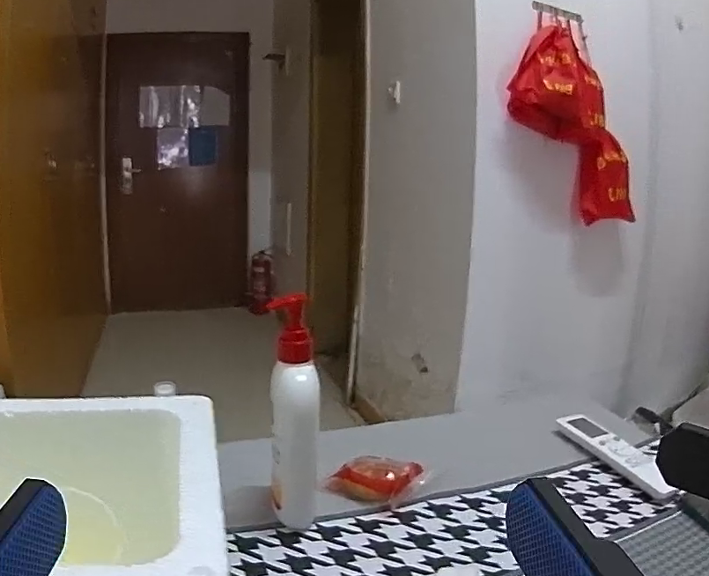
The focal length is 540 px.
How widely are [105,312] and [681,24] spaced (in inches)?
143.90

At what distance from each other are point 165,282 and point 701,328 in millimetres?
3367

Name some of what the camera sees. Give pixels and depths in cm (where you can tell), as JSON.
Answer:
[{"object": "foam box", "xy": [70, 558]}, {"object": "door", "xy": [177, 171], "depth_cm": 362.5}]

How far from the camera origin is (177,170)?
3.625m

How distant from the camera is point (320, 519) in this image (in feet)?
1.475

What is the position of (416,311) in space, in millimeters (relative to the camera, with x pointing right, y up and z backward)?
(209, -78, -1831)

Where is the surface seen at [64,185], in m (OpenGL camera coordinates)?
(-1.242, 0.468, -2.089)

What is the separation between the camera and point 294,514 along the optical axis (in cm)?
42.6

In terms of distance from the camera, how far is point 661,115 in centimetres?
166.7

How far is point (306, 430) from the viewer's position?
1.359 feet

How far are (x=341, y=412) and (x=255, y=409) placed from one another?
378mm

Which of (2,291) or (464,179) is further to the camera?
(464,179)

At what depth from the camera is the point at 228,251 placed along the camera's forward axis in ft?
12.705

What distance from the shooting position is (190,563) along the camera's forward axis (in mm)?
171

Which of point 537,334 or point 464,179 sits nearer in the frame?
point 464,179

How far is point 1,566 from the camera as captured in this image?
0.069 meters

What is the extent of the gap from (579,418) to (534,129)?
3.568 ft

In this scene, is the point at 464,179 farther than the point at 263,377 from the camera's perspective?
No
